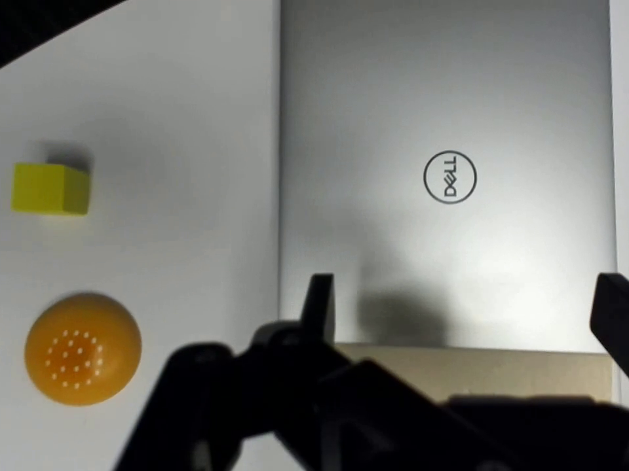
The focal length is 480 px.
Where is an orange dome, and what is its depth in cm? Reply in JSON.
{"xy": [83, 339], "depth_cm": 29.7}
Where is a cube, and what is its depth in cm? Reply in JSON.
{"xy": [51, 187], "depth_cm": 29.0}
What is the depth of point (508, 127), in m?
0.315
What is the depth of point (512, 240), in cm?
31.3
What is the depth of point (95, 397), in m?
0.301
